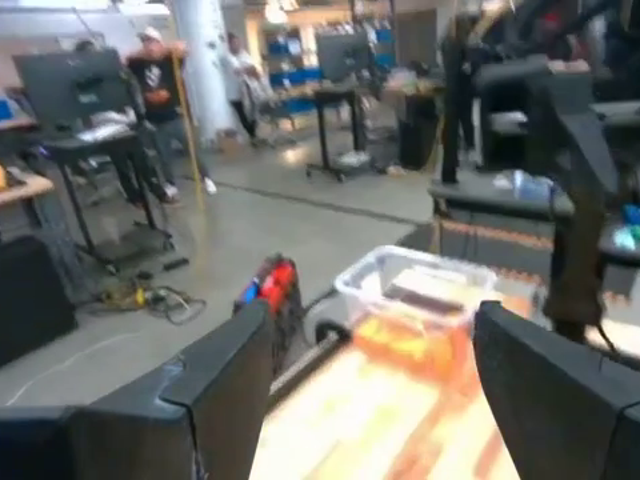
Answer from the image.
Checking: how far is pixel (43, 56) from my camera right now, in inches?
106.2 in.
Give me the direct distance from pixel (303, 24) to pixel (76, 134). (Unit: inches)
133.4 in.
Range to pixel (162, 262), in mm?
3327 mm.
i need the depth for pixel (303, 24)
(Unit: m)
5.390 m.
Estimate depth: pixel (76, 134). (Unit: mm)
3044 mm.
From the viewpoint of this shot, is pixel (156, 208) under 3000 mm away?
No.
